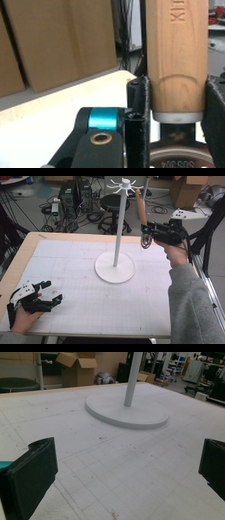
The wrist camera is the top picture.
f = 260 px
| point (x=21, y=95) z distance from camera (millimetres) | 2076 |
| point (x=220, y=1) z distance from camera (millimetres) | 2773 |
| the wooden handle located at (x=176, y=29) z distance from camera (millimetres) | 92 |
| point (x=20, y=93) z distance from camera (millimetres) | 2113 |
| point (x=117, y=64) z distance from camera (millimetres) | 2350 |
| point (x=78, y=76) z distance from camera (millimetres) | 2206 |
